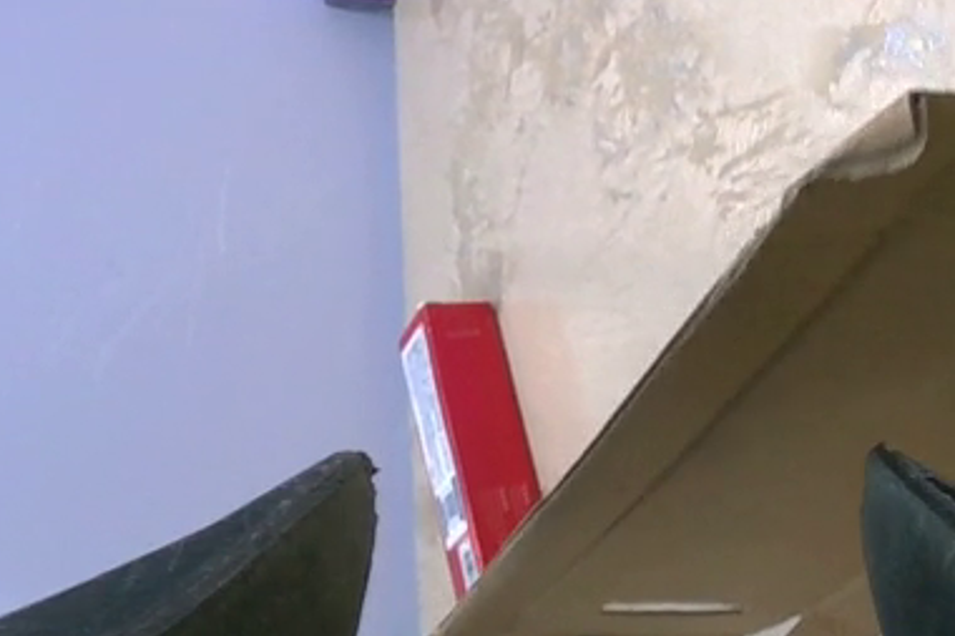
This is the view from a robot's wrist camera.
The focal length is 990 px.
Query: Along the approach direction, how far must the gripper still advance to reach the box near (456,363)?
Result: 255 mm
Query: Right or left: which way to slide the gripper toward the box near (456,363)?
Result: left
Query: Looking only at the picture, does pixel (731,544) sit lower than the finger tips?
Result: yes
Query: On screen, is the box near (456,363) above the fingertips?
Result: yes
